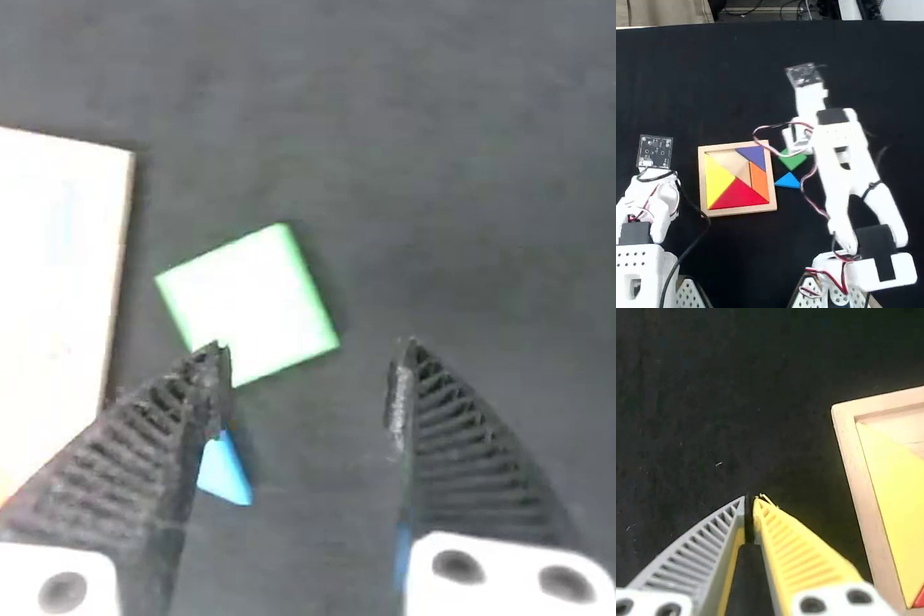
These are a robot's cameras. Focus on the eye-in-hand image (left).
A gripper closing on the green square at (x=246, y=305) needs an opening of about four centimetres.
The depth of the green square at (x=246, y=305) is sixteen centimetres.
